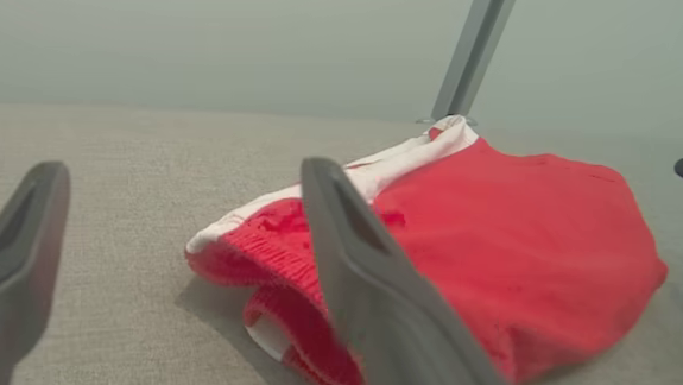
Prompt: If you measured straight from the spot at (602, 341) to the spot at (178, 163) with a ruler, what would you get? I need it in cm.
Response: 23.8 centimeters

Prompt: The spot at (582, 44) is it farther from camera than the spot at (153, 354)?
Response: yes

Prompt: Tell me the distance between the camera and the spot at (178, 163). I need it in cm.
Response: 36.3 centimeters

Prompt: Can you measure the spot at (153, 354) to the spot at (620, 189)? I need it in cm.
Response: 28.9 centimeters

